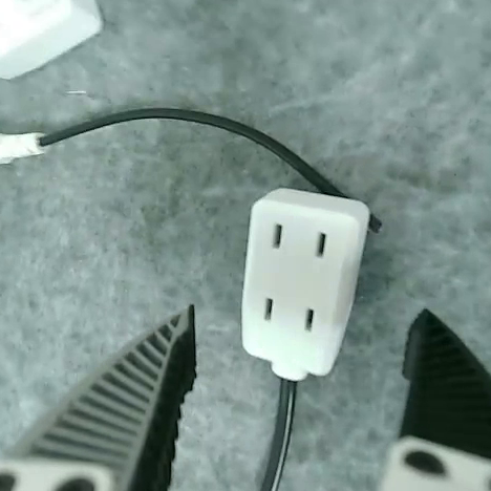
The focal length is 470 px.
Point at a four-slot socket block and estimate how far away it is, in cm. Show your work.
Location: (303, 286)
Edges: (280, 377), (314, 193)
Apparent span = √((314 - 280)² + (377 - 193)²) = 187 px
Actual span ≈ 5.4 cm
Distance = focal length × actual span / apparent span = 470 × 5.4 / 187 = 13.6 cm
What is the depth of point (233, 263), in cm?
15.6
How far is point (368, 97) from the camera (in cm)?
13.8
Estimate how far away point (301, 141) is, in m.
0.145
